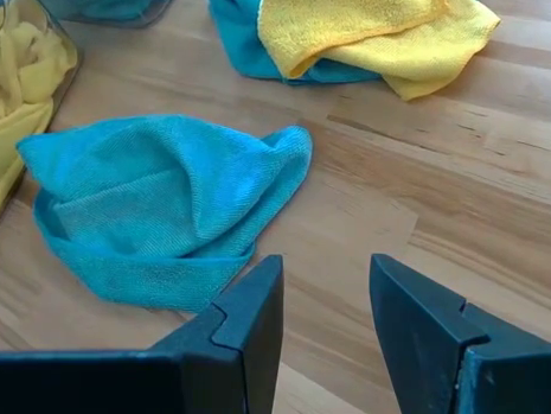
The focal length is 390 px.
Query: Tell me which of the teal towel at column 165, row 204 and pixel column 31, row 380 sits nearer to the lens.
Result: pixel column 31, row 380
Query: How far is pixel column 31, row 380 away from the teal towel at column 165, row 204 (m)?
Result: 0.274
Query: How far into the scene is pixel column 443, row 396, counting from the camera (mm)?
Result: 64
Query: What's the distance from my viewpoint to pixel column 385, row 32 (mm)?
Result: 283
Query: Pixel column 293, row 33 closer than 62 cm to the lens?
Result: Yes.
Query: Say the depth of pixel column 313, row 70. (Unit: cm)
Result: 30.3
